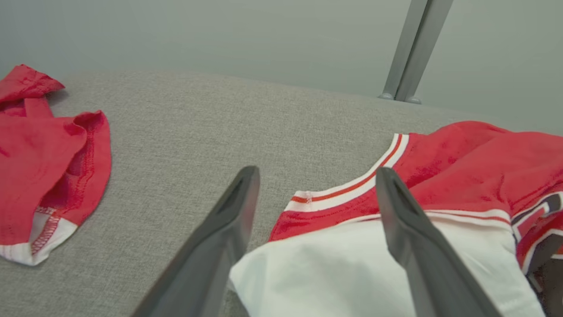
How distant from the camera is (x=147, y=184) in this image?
22.3 cm

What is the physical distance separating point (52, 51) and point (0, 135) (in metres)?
0.562

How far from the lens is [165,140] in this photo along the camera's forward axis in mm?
263

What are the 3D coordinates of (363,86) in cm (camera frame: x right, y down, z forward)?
(18.8, -16.5, 64.7)

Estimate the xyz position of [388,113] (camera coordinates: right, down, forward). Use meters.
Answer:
(0.127, -0.053, 0.333)

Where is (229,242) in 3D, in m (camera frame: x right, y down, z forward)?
(-0.014, 0.022, 0.078)

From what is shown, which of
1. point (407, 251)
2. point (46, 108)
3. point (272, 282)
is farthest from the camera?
point (46, 108)

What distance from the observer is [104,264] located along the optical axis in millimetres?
176

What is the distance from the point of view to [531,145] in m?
0.189

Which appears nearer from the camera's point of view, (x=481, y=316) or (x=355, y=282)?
(x=481, y=316)

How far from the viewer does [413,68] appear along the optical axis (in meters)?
0.611

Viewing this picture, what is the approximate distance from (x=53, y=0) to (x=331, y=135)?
67.7 cm

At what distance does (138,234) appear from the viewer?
0.191 metres

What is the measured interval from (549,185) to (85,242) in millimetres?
279

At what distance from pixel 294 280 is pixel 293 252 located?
0.013 meters

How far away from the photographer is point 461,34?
0.552 meters

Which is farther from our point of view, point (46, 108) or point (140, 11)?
point (140, 11)

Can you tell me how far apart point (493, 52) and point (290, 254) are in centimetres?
66.9

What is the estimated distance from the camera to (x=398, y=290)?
13.0 centimetres

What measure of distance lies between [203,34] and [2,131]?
17.34 inches

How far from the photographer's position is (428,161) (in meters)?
0.238

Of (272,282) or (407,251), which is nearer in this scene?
(407,251)

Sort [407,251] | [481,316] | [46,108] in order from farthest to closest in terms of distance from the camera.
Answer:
[46,108], [407,251], [481,316]
